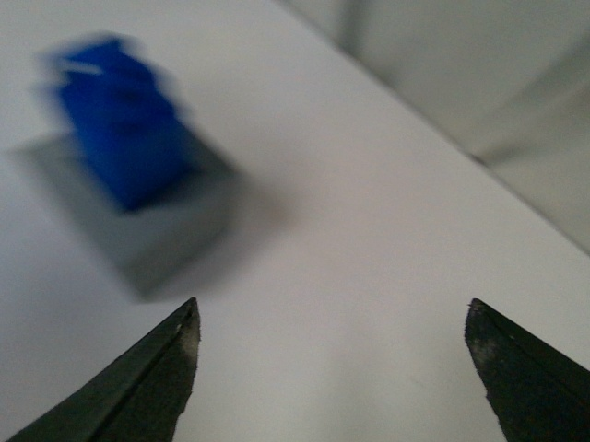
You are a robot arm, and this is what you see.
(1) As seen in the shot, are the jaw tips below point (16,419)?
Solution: no
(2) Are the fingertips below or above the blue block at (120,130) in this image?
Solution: below
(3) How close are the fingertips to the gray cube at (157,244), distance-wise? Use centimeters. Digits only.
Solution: 13.6
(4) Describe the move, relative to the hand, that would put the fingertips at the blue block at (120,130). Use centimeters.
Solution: left: 8.6, up: 2.5 and forward: 8.6
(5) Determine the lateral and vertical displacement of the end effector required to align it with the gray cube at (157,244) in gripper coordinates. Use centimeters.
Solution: left: 8.6 and down: 4.2
